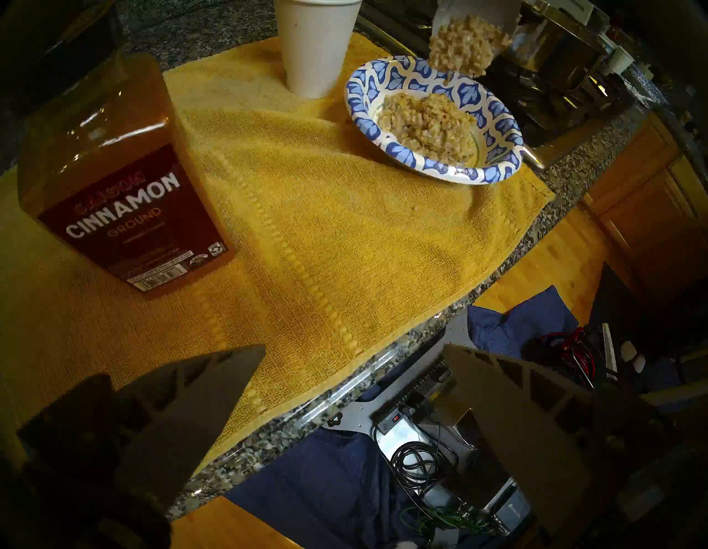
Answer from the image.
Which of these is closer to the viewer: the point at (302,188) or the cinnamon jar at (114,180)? The cinnamon jar at (114,180).
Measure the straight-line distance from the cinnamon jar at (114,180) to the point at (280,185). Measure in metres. Roughly 0.148 meters.
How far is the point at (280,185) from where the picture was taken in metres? Roughly 0.226 meters.
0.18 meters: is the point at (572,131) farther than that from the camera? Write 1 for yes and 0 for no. 1
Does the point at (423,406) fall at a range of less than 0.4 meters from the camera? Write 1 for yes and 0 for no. 0
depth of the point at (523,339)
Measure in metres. Roughly 1.142 meters.
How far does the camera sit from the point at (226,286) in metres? Roughly 0.189 meters.
